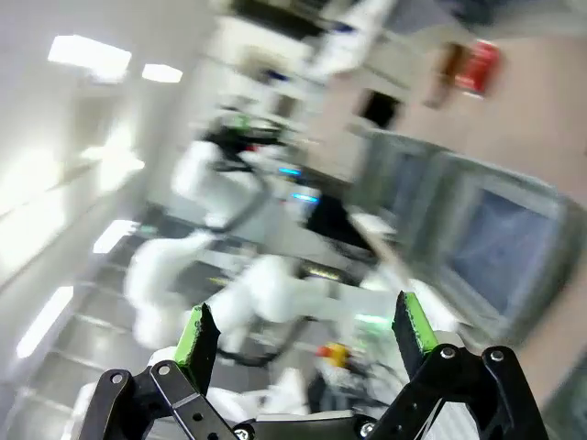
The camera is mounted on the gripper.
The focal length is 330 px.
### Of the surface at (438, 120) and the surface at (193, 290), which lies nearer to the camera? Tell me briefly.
the surface at (438, 120)

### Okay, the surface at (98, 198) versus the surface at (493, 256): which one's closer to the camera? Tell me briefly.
Should be the surface at (493, 256).

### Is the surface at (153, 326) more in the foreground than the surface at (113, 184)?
yes

